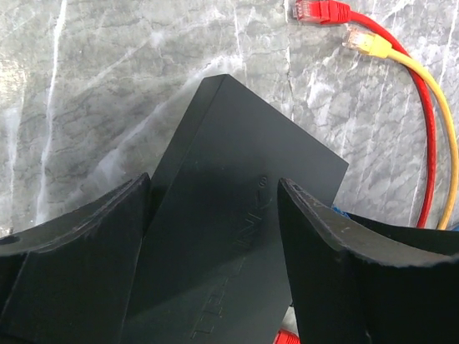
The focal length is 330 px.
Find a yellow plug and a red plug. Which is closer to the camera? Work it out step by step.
Yellow plug: pixel (372, 44), depth ≈ 22.1 cm
Red plug: pixel (313, 11), depth ≈ 19.7 cm
Compare the depths: 19.7 < 22.1
Answer: red plug
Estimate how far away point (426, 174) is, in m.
0.287
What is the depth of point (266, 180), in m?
0.163
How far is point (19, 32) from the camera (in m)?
0.130
